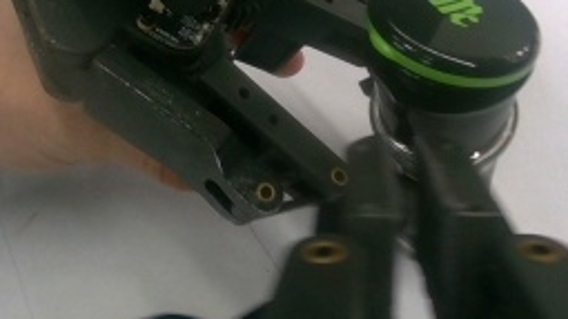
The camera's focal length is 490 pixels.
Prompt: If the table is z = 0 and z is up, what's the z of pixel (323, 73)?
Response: Relative to the table, the height of pixel (323, 73) is 0.0 cm.

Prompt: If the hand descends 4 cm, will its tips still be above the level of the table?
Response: yes

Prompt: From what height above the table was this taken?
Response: The camera is 19.1 cm above the table.

